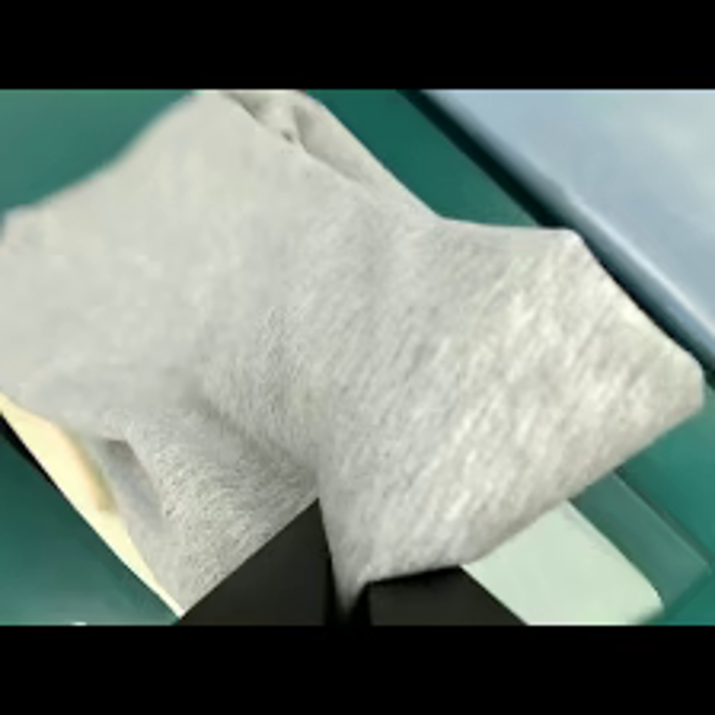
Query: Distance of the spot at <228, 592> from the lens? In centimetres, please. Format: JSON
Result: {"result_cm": 11.4}
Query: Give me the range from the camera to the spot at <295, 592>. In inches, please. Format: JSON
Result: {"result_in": 4.5}
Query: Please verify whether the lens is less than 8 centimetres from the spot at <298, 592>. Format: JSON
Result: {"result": false}
